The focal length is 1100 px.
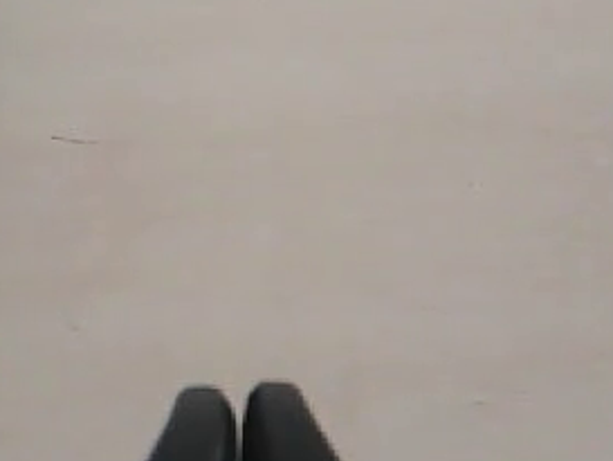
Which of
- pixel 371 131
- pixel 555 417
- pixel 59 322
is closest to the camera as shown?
pixel 555 417

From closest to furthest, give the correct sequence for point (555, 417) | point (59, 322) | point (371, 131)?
point (555, 417)
point (59, 322)
point (371, 131)

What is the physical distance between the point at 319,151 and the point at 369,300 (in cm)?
9.4

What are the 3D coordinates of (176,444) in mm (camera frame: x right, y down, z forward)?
(-12, 19, 101)

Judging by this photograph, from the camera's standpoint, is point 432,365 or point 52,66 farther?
point 52,66

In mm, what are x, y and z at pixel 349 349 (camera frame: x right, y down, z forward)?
(14, 40, 374)

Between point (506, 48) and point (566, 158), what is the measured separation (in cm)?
9.0

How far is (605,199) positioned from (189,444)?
349 mm

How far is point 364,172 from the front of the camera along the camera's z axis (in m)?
0.451

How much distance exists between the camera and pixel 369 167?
452 mm

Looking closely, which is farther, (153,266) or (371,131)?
(371,131)

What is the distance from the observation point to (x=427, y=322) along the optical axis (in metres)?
0.382

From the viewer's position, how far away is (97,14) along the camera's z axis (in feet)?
1.882

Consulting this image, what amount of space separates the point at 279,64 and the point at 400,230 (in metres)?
0.137

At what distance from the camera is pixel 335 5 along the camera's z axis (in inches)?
22.16

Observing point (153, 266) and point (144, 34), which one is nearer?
point (153, 266)

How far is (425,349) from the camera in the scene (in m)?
0.372

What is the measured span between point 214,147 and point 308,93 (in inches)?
2.24

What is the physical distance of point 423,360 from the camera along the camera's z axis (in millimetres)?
368

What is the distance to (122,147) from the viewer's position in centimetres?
47.5

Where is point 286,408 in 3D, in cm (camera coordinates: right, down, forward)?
(-0.2, 1.8, 11.1)

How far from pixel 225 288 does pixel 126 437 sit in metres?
0.072

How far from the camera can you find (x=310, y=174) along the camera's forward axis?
0.452m
